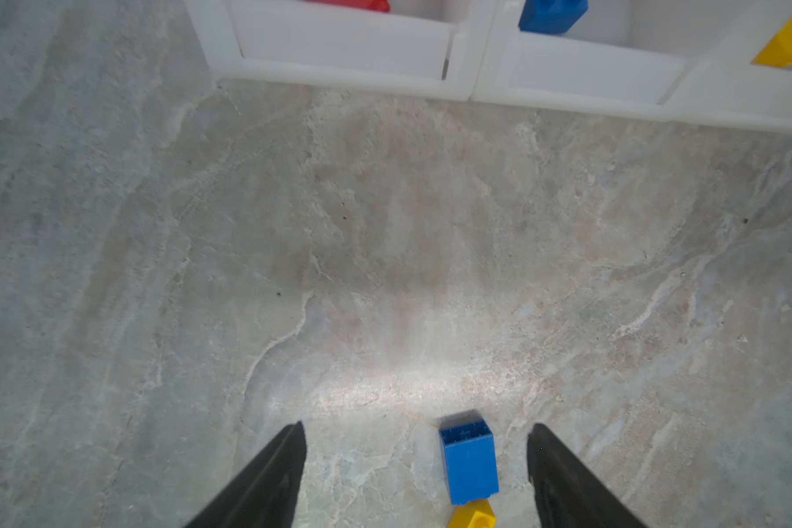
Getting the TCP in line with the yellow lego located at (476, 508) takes 4.0 centimetres right and 12.1 centimetres down.
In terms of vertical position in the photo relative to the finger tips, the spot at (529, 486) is further down.
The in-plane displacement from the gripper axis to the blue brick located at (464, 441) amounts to 3.2 centimetres right and 8.1 centimetres down.
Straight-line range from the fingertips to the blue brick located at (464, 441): 10.4 centimetres.
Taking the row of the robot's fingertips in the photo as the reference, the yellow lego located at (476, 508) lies below it.
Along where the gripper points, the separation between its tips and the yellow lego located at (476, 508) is 4.2 centimetres.
